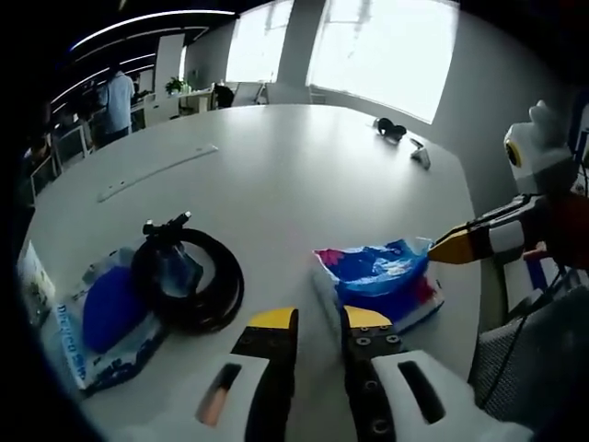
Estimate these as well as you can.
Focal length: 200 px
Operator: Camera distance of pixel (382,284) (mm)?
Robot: The camera is 147 millimeters from pixel (382,284).
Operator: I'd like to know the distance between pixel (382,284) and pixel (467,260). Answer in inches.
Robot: Roughly 3.1 inches.
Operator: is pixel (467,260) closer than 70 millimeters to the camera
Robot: No
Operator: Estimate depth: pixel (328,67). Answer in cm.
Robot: It's 191.6 centimeters away.
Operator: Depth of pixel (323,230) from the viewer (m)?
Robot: I'd estimate 0.240 meters.
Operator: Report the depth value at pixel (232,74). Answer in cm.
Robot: Around 287.8 centimeters.
